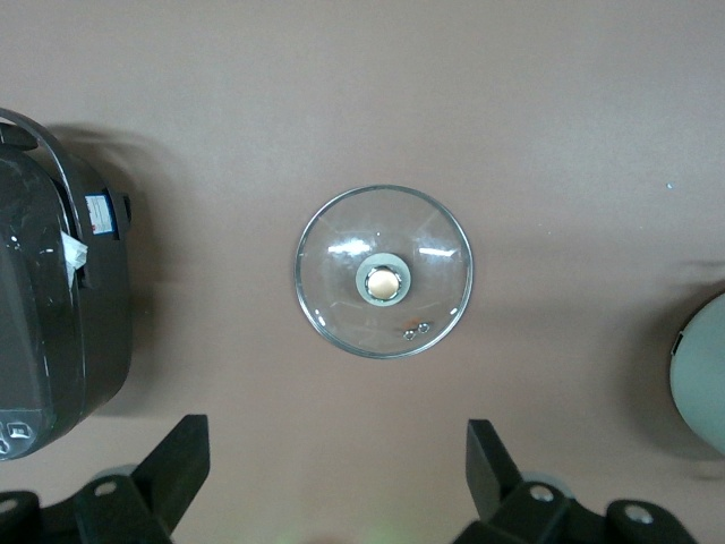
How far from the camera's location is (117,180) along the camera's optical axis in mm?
588

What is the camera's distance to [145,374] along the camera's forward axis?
0.641 meters

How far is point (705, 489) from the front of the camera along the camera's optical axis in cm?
63.6

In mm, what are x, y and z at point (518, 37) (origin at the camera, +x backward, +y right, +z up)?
(-537, 188, 295)

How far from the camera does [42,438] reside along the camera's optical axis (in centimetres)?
46.9

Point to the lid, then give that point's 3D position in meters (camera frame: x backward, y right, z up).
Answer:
(340, 255), at (-0.592, -0.035, 0.029)

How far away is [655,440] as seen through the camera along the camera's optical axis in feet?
2.053

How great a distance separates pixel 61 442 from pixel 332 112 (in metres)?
0.637

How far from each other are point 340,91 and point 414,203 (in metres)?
0.170

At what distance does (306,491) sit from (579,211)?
56.2cm

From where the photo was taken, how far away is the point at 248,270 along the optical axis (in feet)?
1.986

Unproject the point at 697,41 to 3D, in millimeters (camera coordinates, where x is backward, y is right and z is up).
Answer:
(-530, 402, 286)

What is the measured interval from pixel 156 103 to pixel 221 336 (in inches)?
12.68

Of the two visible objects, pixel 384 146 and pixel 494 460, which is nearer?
pixel 494 460

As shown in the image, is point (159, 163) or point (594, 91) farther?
point (159, 163)

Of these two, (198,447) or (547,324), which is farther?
(547,324)

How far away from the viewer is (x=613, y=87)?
0.543 metres

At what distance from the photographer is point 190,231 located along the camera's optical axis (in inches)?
23.56
